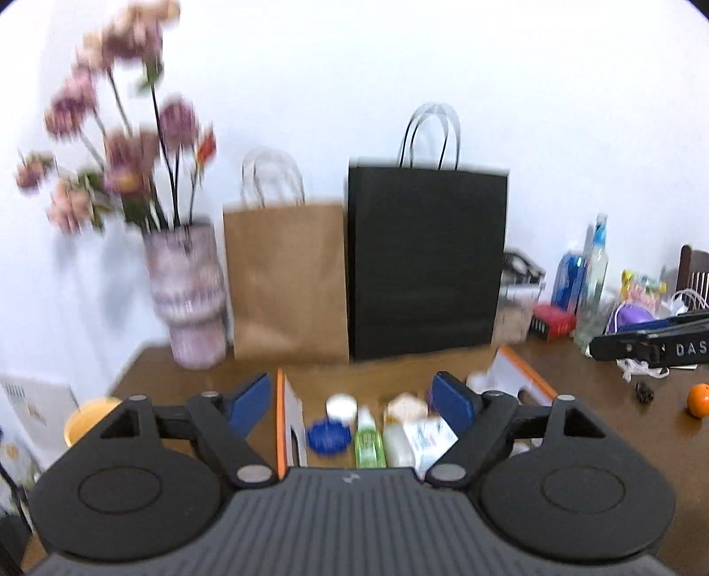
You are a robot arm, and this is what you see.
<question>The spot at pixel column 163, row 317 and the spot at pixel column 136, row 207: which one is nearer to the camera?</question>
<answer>The spot at pixel column 136, row 207</answer>
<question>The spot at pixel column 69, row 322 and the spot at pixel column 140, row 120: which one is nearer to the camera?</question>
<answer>The spot at pixel column 140, row 120</answer>
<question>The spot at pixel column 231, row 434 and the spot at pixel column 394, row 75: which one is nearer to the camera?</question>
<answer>The spot at pixel column 231, row 434</answer>
